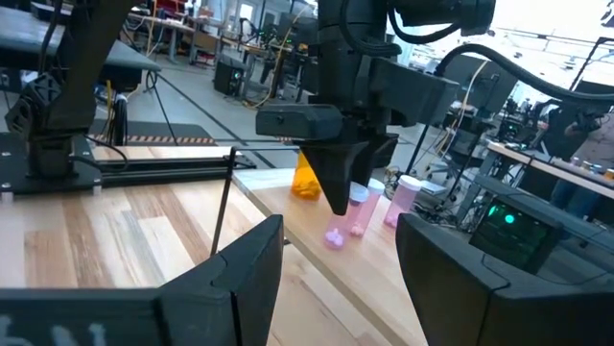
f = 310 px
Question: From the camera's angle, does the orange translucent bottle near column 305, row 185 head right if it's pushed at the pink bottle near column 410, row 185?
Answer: yes

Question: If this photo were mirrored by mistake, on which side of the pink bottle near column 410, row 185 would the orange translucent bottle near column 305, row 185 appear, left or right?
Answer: right

